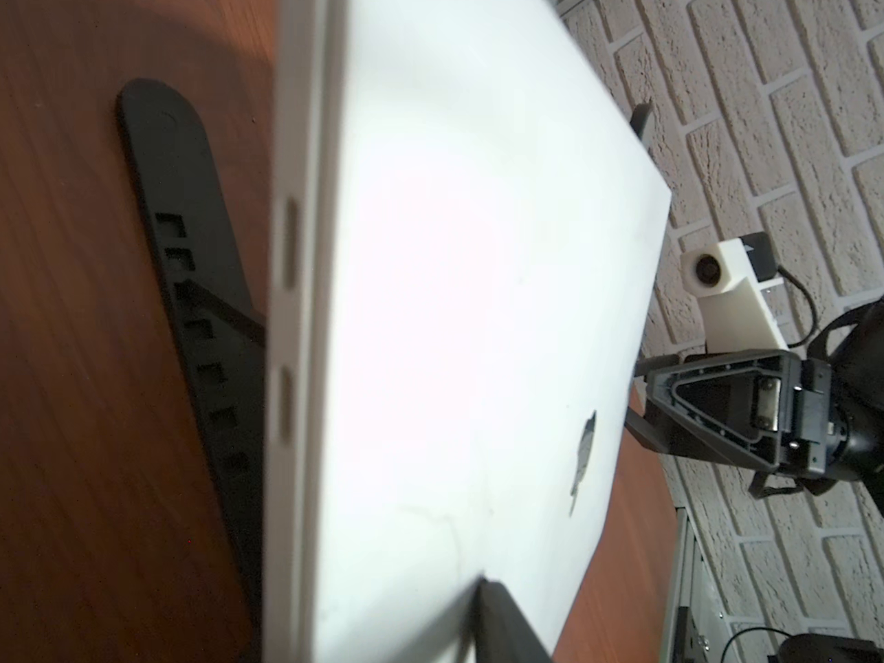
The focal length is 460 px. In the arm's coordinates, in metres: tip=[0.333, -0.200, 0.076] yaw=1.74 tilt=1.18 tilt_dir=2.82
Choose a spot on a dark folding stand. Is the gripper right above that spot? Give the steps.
Dark folding stand: pixel (187, 254)
Spot straight below the gripper: (223, 601)
Error right in the image ≈ -0.034 m
Error up in the image ≈ 0.094 m
Image right, in the arm's axes = (cos(yaw), sin(yaw)) = (cos(1.74), sin(1.74)) = (-0.168, 0.986)
Image up, in the arm's axes = (-sin(yaw), cos(yaw)) = (-0.986, -0.168)
Move = error right × image right + error up × image up = -0.034 × (-0.168, 0.986) + 0.094 × (-0.986, -0.168) = (-0.087, -0.049) m
Target = tip + move = (0.333, -0.200) + (-0.087, -0.049) = (0.246, -0.249) m
Distance to move = √((-0.087)² + (-0.049)²) = 0.100 m
Lined up (within 0.02 m)? 0.100 ≥ 0.02, so no
